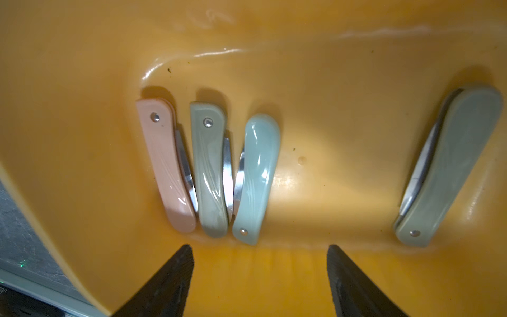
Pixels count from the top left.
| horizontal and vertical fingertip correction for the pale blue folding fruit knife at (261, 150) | right 0.1 inches / up 1.5 inches |
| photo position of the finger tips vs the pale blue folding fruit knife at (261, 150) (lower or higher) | lower |
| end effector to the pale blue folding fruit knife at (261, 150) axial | 1.6 inches |
